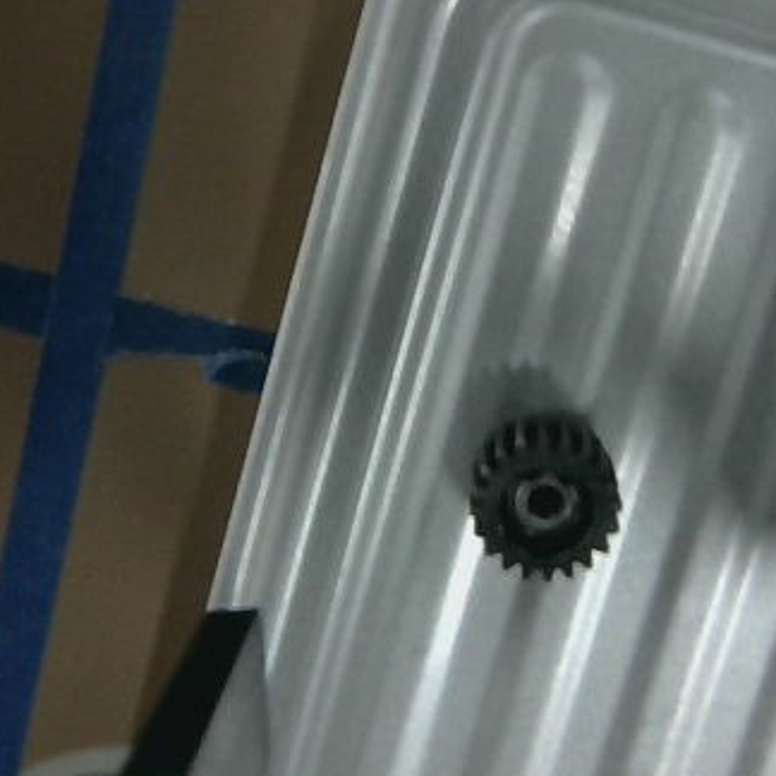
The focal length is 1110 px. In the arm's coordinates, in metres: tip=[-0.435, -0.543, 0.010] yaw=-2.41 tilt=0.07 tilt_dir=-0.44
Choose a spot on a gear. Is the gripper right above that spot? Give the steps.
Gear: at (542, 475)
Spot straight below the gripper: (565, 607)
Error right in the picture: about -0.003 m
Error up in the picture: about 0.023 m
Picture right, in the arm's axes = (cos(yaw), sin(yaw)) = (cos(-2.41), sin(-2.41)) = (-0.744, -0.668)
Picture up, in the arm's axes = (-sin(yaw), cos(yaw)) = (0.668, -0.744)
Move = error right * picture right + error up * picture up = -0.003 * (-0.744, -0.668) + 0.023 * (0.668, -0.744) = (0.018, -0.015) m
New position = tip + move = (-0.435, -0.543) + (0.018, -0.015) = (-0.417, -0.558) m
Distance to move = sqrt(0.018^2 + (-0.015)^2) = 0.023 m
Lined up (within 0.02 m)? 0.023 >= 0.02, so no
